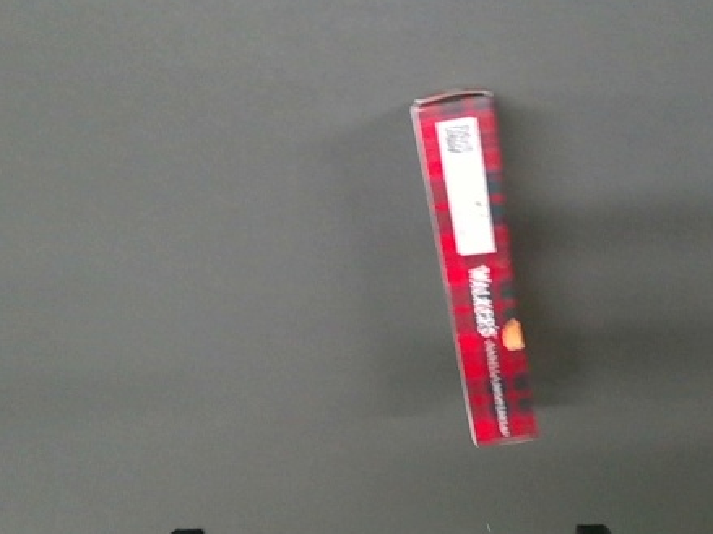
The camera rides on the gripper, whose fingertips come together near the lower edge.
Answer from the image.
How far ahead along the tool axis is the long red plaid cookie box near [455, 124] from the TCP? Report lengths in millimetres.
192 millimetres in the pointing direction.
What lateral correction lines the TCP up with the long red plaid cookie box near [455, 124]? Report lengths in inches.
1.0 inches right or so.
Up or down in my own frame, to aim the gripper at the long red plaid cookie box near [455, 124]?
It's up.
